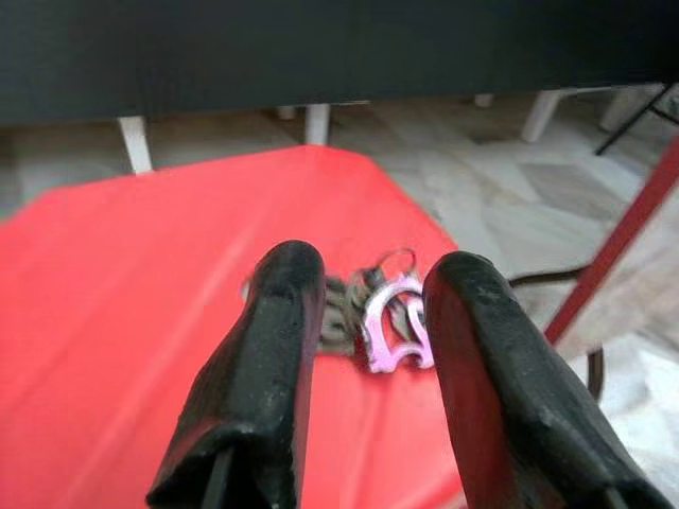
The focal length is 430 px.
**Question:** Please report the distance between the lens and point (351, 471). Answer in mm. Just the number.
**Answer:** 187

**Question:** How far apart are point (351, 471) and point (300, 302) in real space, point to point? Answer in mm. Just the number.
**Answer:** 143

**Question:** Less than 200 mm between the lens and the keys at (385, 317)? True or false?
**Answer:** False

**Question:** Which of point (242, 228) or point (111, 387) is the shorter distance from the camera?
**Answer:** point (111, 387)

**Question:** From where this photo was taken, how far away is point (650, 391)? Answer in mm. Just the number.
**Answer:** 796

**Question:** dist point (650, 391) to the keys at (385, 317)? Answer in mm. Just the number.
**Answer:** 812

